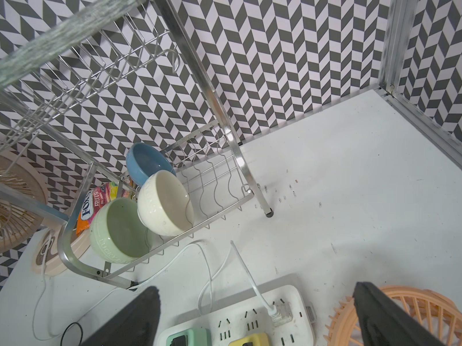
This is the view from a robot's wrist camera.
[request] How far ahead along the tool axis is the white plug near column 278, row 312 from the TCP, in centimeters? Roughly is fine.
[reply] Approximately 10 cm.
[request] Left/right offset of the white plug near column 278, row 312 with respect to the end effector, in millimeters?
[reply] Just about 51 mm right.
